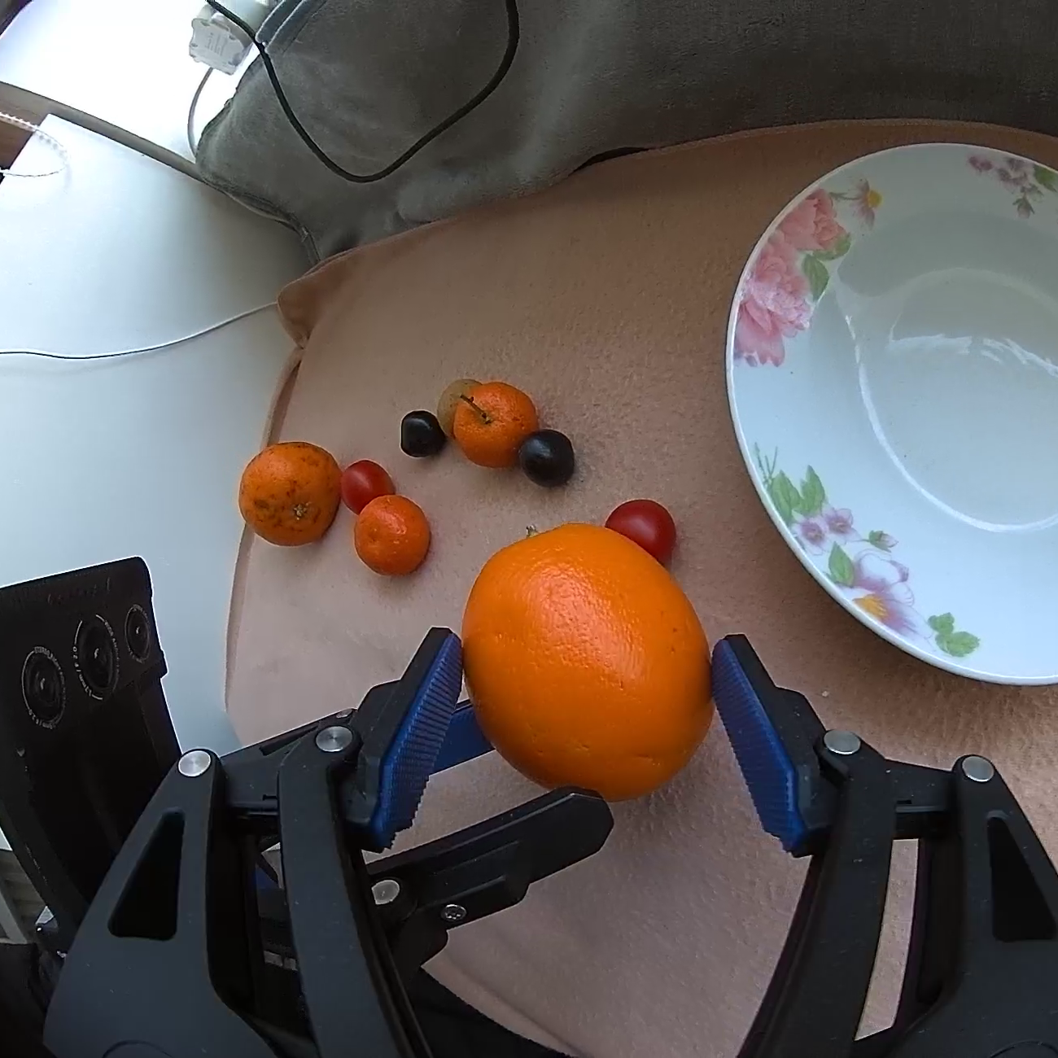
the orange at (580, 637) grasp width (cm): 5.8
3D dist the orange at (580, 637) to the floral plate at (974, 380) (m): 0.146
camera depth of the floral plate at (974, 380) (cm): 12.1
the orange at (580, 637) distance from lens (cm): 10.5
